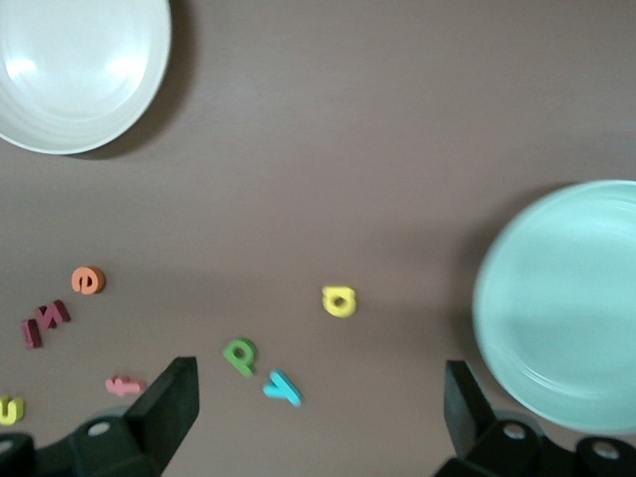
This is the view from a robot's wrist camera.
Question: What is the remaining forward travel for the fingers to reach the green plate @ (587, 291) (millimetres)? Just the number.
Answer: 171

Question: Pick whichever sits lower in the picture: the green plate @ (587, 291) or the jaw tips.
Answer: the jaw tips

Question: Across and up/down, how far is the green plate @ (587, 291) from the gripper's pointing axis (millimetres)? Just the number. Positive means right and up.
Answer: [200, -21]

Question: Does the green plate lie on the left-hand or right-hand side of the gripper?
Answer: right

